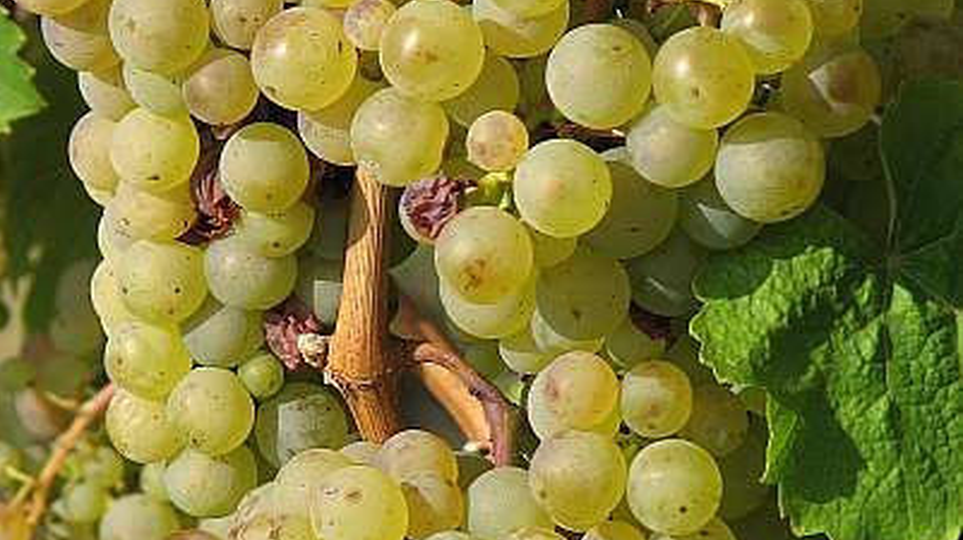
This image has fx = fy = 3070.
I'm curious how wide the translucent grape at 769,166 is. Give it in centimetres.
1.3 cm

